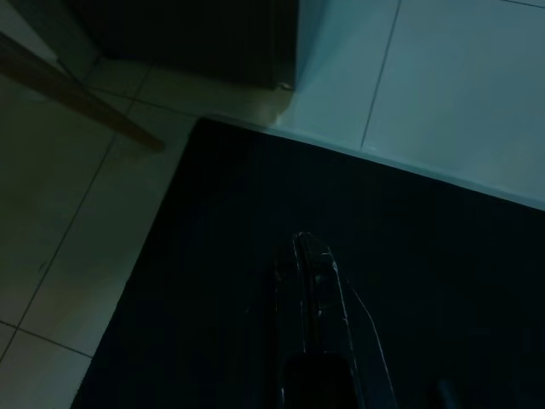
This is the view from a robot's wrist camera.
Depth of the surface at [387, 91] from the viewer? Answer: Roughly 0.916 metres.
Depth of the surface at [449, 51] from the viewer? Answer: Roughly 0.957 metres.
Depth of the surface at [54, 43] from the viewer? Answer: Roughly 0.832 metres.
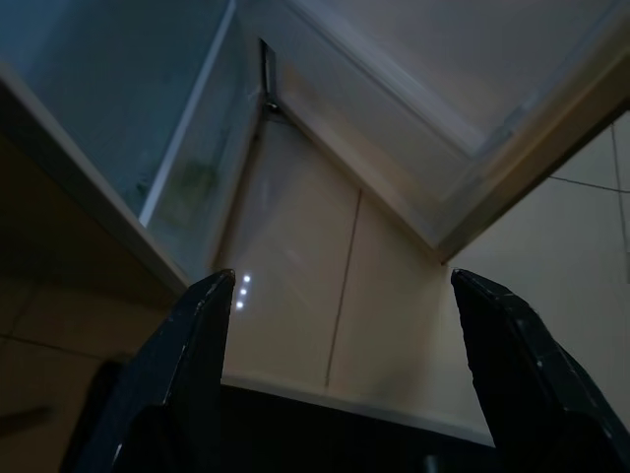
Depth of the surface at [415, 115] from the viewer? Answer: Roughly 0.502 metres.
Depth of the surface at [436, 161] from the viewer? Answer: Roughly 0.515 metres.
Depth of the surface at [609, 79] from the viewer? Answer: Roughly 0.318 metres.
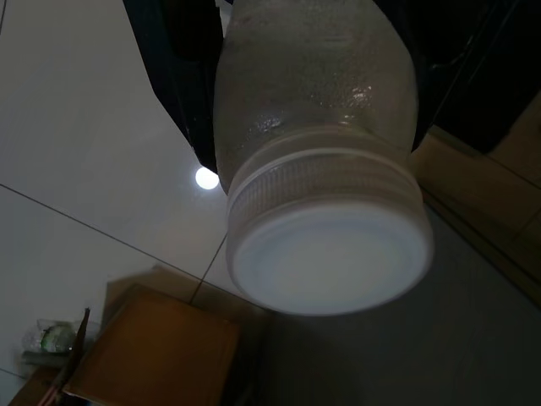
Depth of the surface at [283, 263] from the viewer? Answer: Roughly 0.066 metres.
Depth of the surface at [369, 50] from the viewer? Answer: Roughly 0.068 metres.
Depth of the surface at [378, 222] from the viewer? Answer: Roughly 0.060 metres.
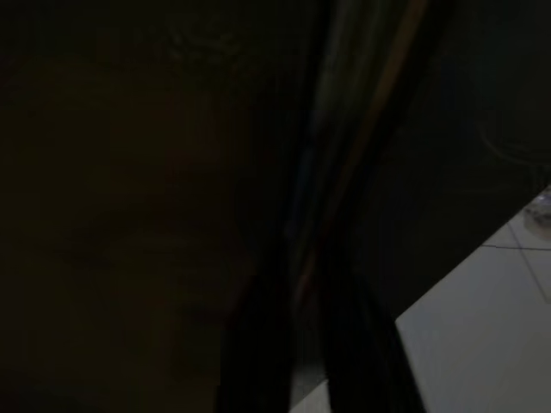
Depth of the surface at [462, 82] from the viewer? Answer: Roughly 0.065 metres.
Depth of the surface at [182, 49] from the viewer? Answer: Roughly 0.051 metres.
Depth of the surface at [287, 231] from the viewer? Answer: Roughly 0.088 metres.
